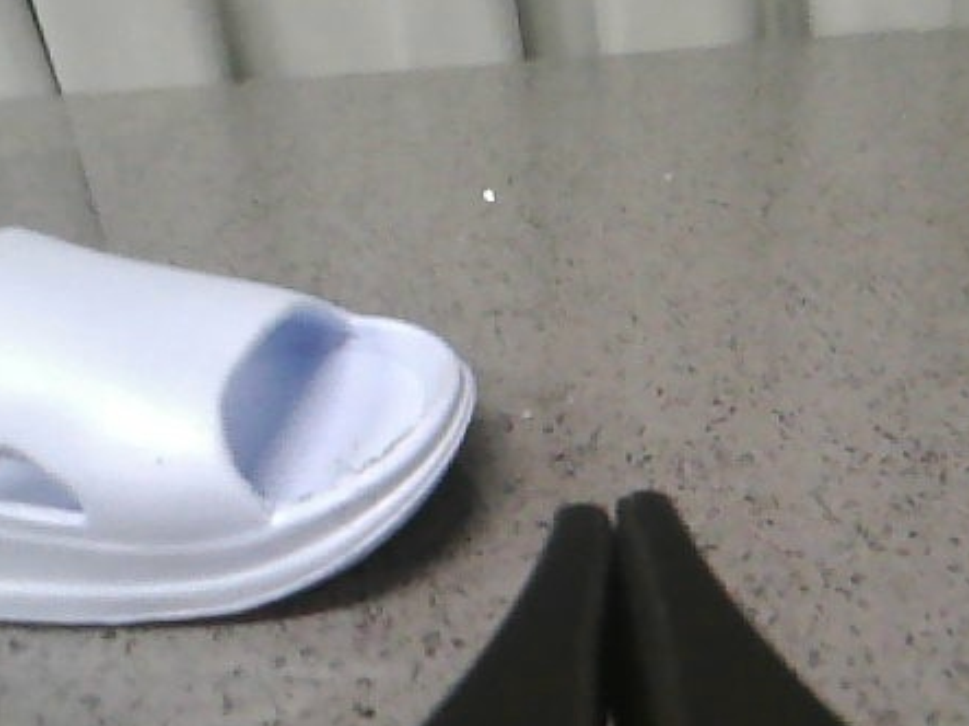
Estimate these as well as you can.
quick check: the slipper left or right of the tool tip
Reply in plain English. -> My answer: left.
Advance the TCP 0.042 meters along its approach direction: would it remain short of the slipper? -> yes
